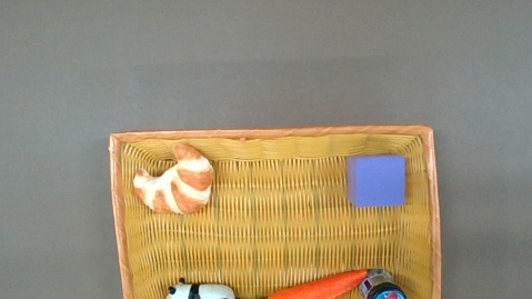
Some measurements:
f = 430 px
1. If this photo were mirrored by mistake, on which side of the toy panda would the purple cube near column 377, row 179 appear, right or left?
Left.
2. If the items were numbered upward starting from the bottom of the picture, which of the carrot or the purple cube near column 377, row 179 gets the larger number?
The purple cube.
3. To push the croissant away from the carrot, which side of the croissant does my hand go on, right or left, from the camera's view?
Right.
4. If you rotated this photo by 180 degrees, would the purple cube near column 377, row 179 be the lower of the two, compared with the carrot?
Yes.
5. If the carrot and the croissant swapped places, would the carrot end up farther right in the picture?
No.
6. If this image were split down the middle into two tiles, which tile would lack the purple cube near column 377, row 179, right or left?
Left.
